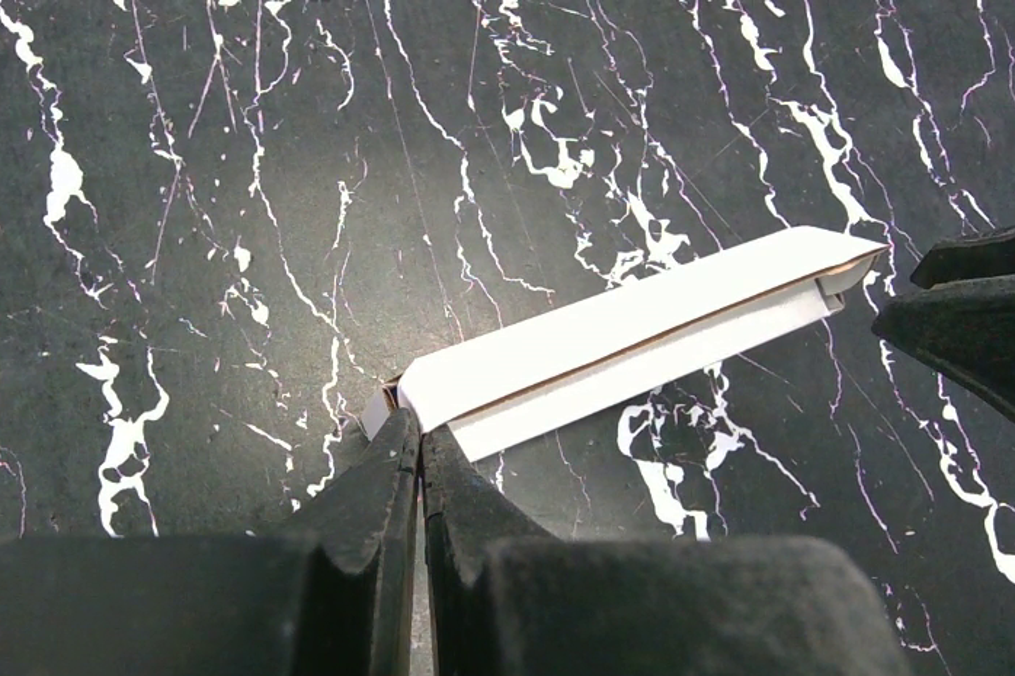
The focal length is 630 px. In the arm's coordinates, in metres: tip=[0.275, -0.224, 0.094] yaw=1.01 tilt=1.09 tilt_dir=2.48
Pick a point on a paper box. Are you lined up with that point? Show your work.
Paper box: at (615, 338)
Going straight down, the gripper lands at: (380, 447)
Gap right in the image ≈ 0.046 m
Gap up in the image ≈ 0.022 m
Image right, in the arm's axes = (cos(yaw), sin(yaw)) = (cos(1.01), sin(1.01)) = (0.532, 0.847)
Image up, in the arm's axes = (-sin(yaw), cos(yaw)) = (-0.847, 0.532)
Move = gap right × image right + gap up × image up = 0.046 × (0.532, 0.847) + 0.022 × (-0.847, 0.532) = (0.006, 0.051) m
New position = tip + move = (0.275, -0.224) + (0.006, 0.051) = (0.281, -0.173) m
Distance to move = √(0.006² + 0.051²) = 0.051 m
Lined up (within 0.02 m)? 0.051 ≥ 0.02, so no
